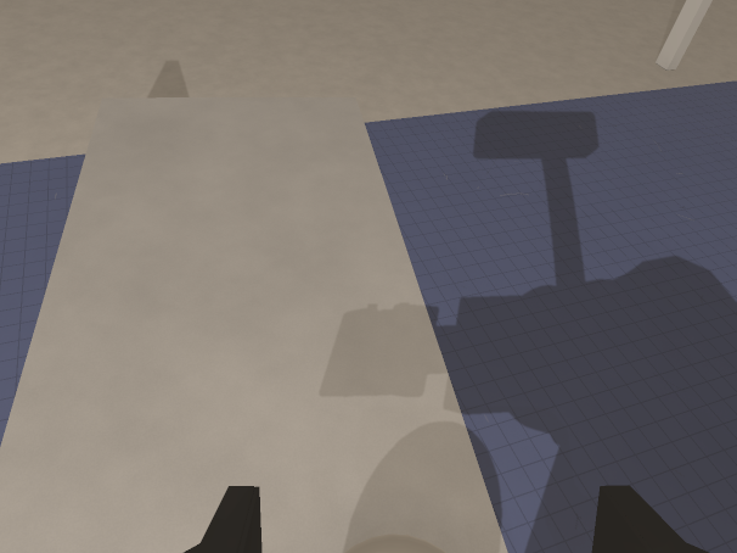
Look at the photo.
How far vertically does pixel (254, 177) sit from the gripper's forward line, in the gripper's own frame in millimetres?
up by 69

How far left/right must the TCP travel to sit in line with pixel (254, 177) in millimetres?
left by 82

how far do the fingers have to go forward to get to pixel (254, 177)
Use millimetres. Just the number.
259

